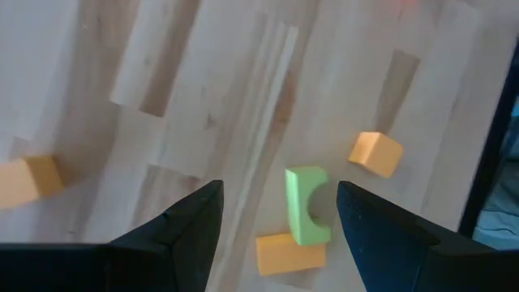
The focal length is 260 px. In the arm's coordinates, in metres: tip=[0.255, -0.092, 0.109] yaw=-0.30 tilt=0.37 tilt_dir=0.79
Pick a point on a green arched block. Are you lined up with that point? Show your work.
Green arched block: pixel (298, 206)
Going straight down, the gripper lands at: (249, 166)
Error right in the image: about 0.036 m
Error up in the image: about -0.030 m
Image right, in the arm's axes = (cos(yaw), sin(yaw)) = (cos(-0.30), sin(-0.30)) = (0.955, -0.296)
Image up, in the arm's axes = (-sin(yaw), cos(yaw)) = (0.296, 0.955)
Move = error right * image right + error up * image up = 0.036 * (0.955, -0.296) + (-0.030) * (0.296, 0.955) = (0.025, -0.039) m
Target = tip + move = (0.255, -0.092) + (0.025, -0.039) = (0.280, -0.131) m
Length of the move = sqrt(0.025^2 + (-0.039)^2) = 0.046 m
Lined up (within 0.02 m)? 0.046 >= 0.02, so no
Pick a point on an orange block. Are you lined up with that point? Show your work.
Orange block: pixel (291, 253)
Going straight down, the gripper lands at: (249, 166)
Error right in the image: about 0.037 m
Error up in the image: about -0.078 m
Image right, in the arm's axes = (cos(yaw), sin(yaw)) = (cos(-0.30), sin(-0.30)) = (0.955, -0.296)
Image up, in the arm's axes = (-sin(yaw), cos(yaw)) = (0.296, 0.955)
Move = error right * image right + error up * image up = 0.037 * (0.955, -0.296) + (-0.078) * (0.296, 0.955) = (0.012, -0.085) m
Target = tip + move = (0.255, -0.092) + (0.012, -0.085) = (0.267, -0.177) m
Length of the move = sqrt(0.012^2 + (-0.085)^2) = 0.086 m
Lined up (within 0.02 m)? 0.086 >= 0.02, so no
